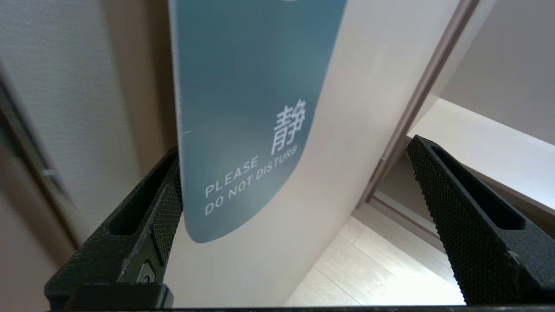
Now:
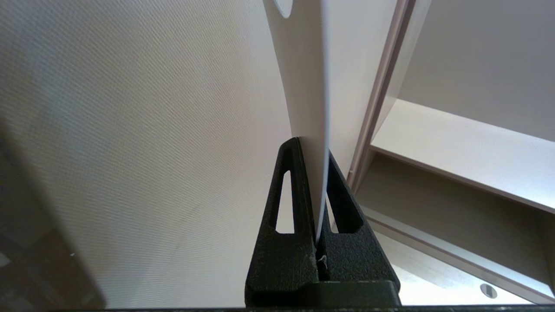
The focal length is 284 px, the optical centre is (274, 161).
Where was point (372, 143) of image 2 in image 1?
[408, 134]
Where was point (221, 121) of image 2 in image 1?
hidden
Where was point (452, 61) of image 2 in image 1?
[503, 68]
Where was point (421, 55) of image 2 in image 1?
[472, 58]
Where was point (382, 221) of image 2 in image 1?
[403, 214]
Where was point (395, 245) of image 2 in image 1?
[412, 239]
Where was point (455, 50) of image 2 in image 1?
[509, 57]
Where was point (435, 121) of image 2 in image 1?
[474, 126]
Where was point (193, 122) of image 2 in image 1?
hidden
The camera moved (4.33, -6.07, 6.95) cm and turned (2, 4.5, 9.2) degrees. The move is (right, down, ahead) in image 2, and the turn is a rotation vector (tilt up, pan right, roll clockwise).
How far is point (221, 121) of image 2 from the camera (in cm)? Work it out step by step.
Same point in image 1: hidden, so can't triangulate
Estimated depth ≈ 20.3 cm
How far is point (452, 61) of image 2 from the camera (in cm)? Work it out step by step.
Same point in image 1: (503, 68)
Lens distortion: too large to triangulate
Estimated depth ≈ 107.4 cm
